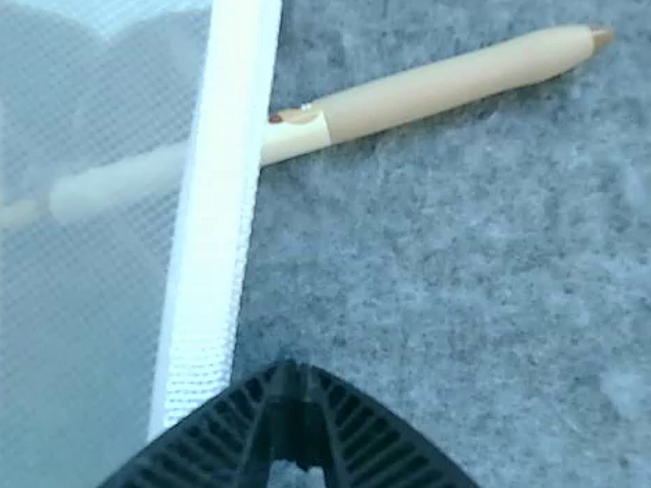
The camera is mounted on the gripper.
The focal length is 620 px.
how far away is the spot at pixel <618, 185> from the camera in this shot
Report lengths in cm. The depth is 14.1 cm.
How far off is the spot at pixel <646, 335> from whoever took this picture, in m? Around 0.134 m.
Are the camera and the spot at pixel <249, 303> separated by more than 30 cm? No.
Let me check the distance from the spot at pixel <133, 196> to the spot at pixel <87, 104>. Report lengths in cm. They're about 2.5 cm apart.
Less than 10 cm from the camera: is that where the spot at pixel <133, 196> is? No.
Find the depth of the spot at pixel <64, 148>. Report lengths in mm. Maybe 146 mm.
